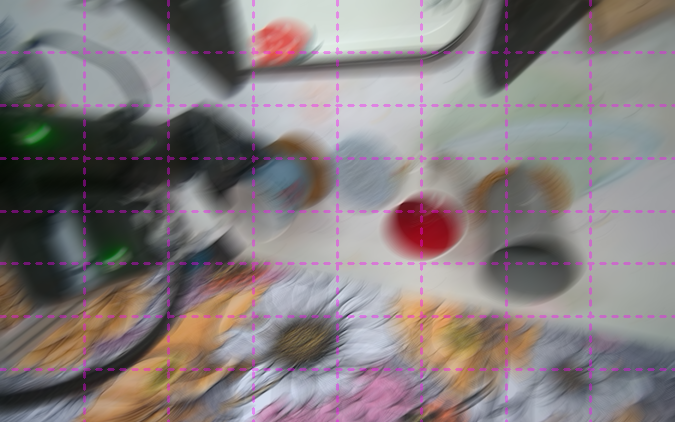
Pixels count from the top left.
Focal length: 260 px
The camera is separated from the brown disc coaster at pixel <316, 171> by 41.1 centimeters.
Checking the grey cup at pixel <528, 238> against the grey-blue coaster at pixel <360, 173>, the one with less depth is the grey cup.
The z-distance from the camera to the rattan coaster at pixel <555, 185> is 28.9 centimeters.
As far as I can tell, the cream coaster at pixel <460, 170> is 32.3 centimeters from the camera.
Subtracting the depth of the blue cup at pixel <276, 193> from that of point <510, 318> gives 11.7 centimeters.
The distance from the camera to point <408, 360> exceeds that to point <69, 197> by 25.0 centimeters.
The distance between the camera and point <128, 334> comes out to 59.2 centimeters.
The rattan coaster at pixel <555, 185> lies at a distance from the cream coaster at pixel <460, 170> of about 10.6 centimeters.
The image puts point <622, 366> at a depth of 37.0 centimeters.
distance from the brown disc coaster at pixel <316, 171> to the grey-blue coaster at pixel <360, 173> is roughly 6.8 centimeters
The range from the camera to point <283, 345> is 50.3 centimeters.
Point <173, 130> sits 25.9 centimeters from the camera.
